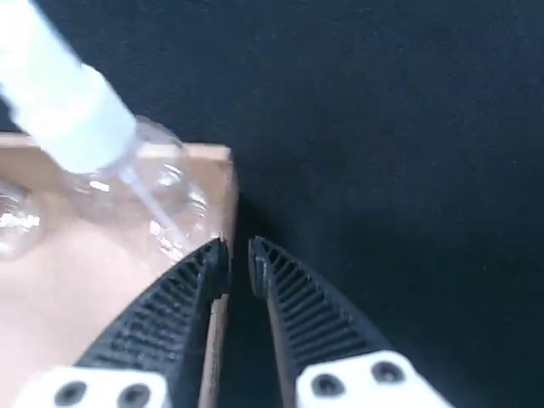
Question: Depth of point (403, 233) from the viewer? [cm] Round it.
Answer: The camera is 20 centimetres from point (403, 233).

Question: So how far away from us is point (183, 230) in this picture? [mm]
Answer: I'd say 207 millimetres.

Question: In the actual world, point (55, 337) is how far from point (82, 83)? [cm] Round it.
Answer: Close to 14 centimetres.

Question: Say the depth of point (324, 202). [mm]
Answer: 211 millimetres.

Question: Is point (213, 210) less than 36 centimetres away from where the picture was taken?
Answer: yep

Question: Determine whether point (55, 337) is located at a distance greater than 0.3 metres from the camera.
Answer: nope

